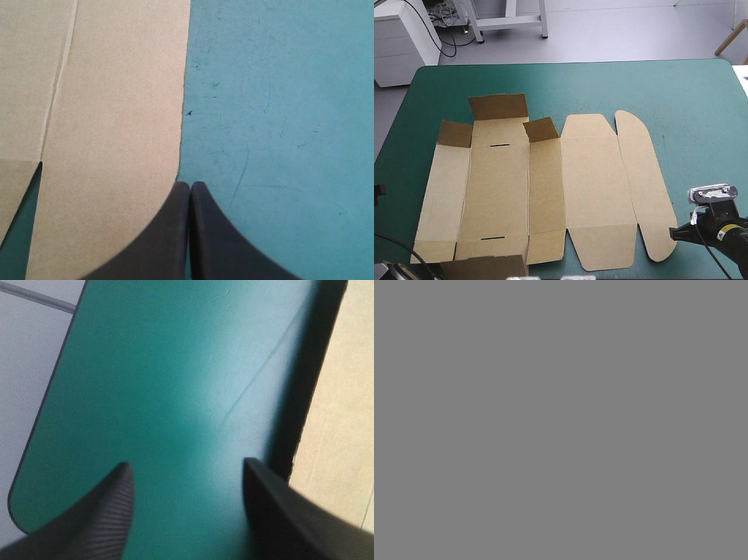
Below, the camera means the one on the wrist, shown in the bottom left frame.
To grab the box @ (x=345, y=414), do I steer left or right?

Right

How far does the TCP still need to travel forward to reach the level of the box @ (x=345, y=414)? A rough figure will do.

13 centimetres

